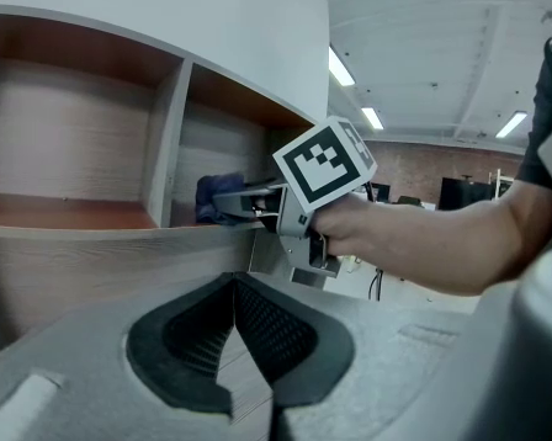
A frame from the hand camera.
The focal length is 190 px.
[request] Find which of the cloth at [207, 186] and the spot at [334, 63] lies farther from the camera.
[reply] The more distant is the spot at [334, 63].
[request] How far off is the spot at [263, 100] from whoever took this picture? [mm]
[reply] 270 mm from the camera.
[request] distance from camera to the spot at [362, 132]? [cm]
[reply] Close to 461.9 cm.
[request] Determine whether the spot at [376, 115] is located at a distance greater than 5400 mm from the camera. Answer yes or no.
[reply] no
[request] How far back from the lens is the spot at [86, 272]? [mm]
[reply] That's 227 mm.
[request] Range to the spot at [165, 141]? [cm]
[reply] Close to 17.6 cm.
